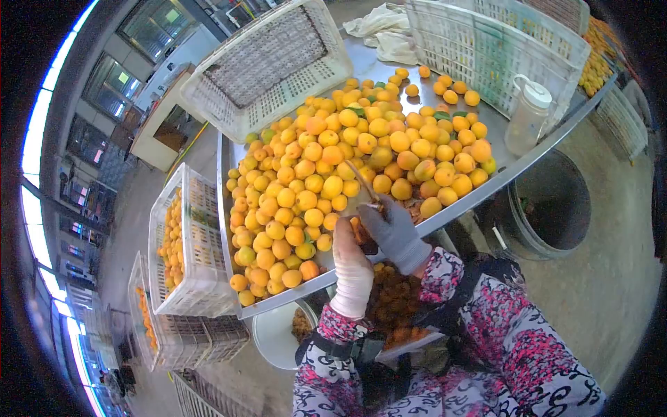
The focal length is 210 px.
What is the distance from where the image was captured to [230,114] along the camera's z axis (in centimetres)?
70.9

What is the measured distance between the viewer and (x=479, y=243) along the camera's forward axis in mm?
669

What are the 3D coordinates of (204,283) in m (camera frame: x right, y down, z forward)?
(-0.410, 0.215, 0.494)

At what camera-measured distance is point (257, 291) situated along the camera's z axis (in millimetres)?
465

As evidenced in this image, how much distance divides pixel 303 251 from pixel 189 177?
0.574 m

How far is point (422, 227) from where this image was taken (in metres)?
0.368

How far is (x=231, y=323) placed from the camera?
0.835m

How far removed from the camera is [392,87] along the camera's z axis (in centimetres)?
54.1

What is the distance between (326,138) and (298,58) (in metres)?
0.564

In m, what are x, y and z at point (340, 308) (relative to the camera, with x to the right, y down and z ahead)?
(-0.006, 0.141, 0.279)

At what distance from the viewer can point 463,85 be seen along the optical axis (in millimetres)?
472

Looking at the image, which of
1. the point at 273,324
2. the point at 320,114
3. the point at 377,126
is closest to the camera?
the point at 377,126

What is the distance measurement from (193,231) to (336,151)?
1.669 ft

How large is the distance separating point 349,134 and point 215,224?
561mm

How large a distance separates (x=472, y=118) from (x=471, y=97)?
0.073 m

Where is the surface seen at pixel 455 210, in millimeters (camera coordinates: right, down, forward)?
(208, 1, 361)

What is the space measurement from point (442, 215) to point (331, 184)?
0.240 meters

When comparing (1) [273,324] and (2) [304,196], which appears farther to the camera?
(1) [273,324]

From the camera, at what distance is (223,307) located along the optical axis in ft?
2.153

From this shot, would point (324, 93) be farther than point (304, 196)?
Yes

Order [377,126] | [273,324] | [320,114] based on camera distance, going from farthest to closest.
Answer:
[273,324] > [320,114] > [377,126]

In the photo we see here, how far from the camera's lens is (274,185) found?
1.587ft
